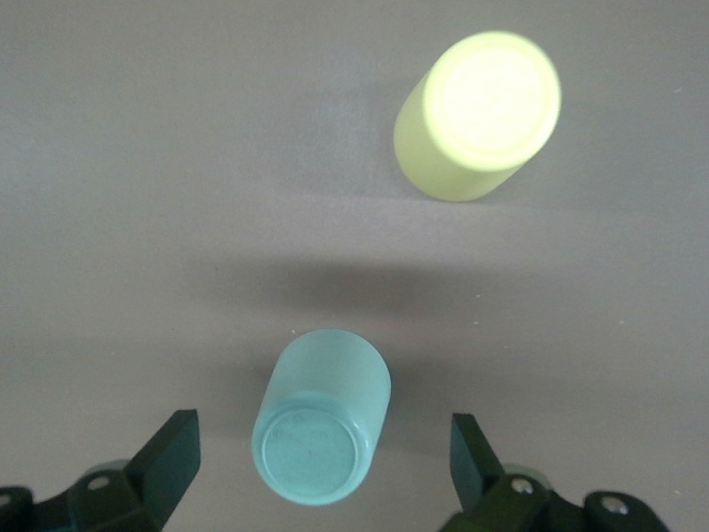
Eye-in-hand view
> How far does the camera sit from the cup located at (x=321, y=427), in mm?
~190 millimetres
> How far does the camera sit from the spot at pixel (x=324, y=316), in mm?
~271 millimetres
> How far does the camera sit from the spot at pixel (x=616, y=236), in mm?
~256 millimetres
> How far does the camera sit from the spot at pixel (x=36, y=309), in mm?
~280 millimetres
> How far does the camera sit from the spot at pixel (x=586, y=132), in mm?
~250 millimetres
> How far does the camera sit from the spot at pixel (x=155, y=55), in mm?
~258 millimetres
